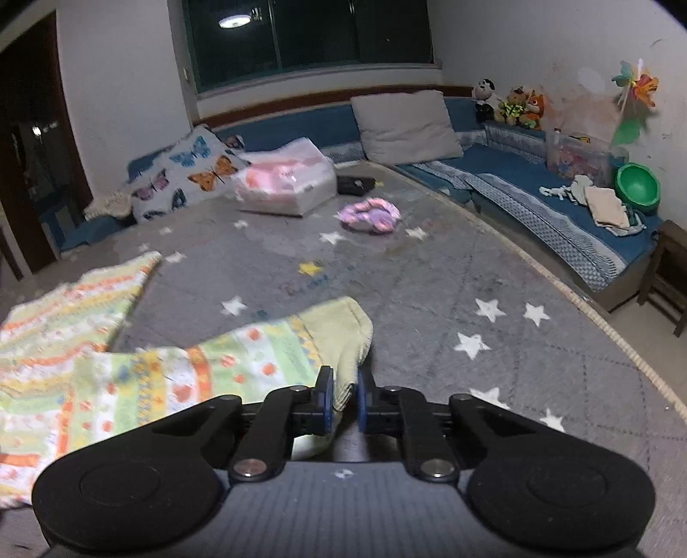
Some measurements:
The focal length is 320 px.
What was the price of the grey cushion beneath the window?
The photo cannot show its price.
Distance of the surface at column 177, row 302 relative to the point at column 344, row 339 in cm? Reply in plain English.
From the point at column 344, row 339 to the surface at column 177, row 302 it is 17.2 cm.
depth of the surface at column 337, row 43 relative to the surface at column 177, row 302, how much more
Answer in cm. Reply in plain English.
Compared with the surface at column 177, row 302, the surface at column 337, row 43 is farther from the lens by 172.4 cm.
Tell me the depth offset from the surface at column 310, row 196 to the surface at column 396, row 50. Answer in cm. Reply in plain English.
The distance from the camera to the surface at column 396, row 50 exceeds that to the surface at column 310, row 196 by 172.8 cm.
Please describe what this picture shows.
A black gripper is closed on a colourful patterned cloth lying on a dark surface with a star pattern, in a room with blue-covered seating, cushions and a window in the background.
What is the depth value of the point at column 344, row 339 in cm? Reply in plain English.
The point at column 344, row 339 is at a depth of 19.5 cm.
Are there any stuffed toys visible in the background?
Yes, there are stuffed toys in the background.
